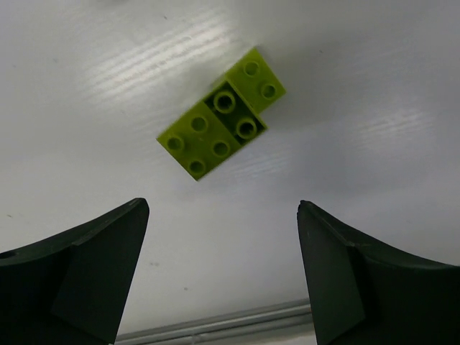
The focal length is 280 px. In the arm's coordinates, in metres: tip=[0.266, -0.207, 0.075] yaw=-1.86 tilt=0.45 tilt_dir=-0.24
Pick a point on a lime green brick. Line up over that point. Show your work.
Lime green brick: pixel (249, 75)
Going straight down, the gripper lands at: (224, 162)
Error right in the picture ≈ 0.016 m
Error up in the picture ≈ 0.062 m
Picture right, in the arm's axes = (cos(yaw), sin(yaw)) = (cos(-1.86), sin(-1.86)) = (-0.285, -0.958)
Picture up, in the arm's axes = (-sin(yaw), cos(yaw)) = (0.958, -0.285)
Move = error right × picture right + error up × picture up = 0.016 × (-0.285, -0.958) + 0.062 × (0.958, -0.285) = (0.055, -0.033) m
Target = tip + move = (0.266, -0.207) + (0.055, -0.033) = (0.321, -0.240) m
Distance to move = √(0.055² + (-0.033)²) = 0.064 m
Lined up before the move (within 0.02 m)? 0.064 ≥ 0.02, so no
